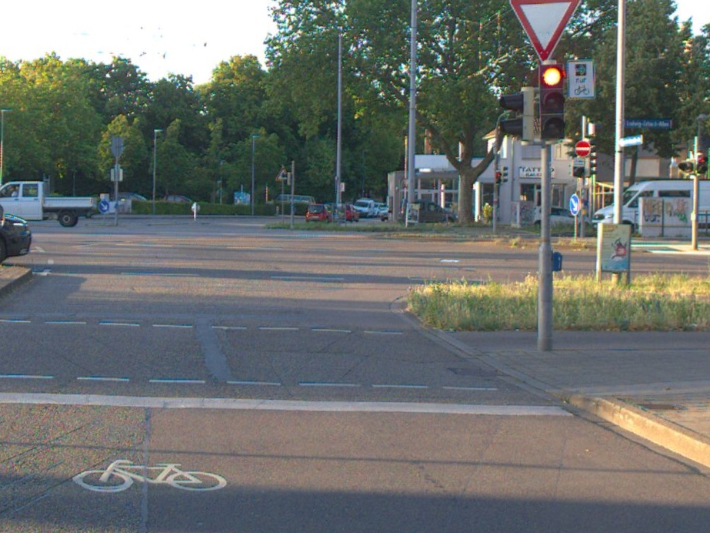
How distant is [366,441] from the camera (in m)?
8.52

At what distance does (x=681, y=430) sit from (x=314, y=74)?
57885 millimetres

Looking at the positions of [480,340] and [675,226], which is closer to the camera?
[480,340]

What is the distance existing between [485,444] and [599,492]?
1.48 meters

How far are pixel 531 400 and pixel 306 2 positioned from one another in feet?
203

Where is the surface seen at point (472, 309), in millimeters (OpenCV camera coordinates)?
(1656, 573, 17956)

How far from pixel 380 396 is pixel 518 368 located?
9.33 ft

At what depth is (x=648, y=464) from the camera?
26.9 feet

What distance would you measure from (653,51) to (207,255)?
35937 mm

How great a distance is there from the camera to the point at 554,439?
8.99 metres

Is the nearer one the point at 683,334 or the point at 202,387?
the point at 202,387

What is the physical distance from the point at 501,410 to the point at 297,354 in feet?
12.0

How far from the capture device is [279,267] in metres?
27.6

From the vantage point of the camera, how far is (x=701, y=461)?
8323 mm

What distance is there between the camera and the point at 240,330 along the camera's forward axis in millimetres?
15607

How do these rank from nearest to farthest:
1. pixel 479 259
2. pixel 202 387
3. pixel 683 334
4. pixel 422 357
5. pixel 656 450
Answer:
pixel 656 450
pixel 202 387
pixel 422 357
pixel 683 334
pixel 479 259

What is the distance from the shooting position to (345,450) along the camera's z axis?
820 centimetres

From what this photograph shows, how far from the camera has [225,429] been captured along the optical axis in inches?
348

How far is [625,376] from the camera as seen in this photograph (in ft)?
40.3

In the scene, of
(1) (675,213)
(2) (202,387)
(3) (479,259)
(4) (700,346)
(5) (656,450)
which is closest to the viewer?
(5) (656,450)

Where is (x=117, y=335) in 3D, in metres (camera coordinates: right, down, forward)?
(-2.78, 0.78, 14.43)

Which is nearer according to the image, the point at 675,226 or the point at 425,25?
the point at 675,226

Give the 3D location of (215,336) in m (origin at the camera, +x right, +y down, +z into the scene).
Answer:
(-1.66, 0.80, 14.86)
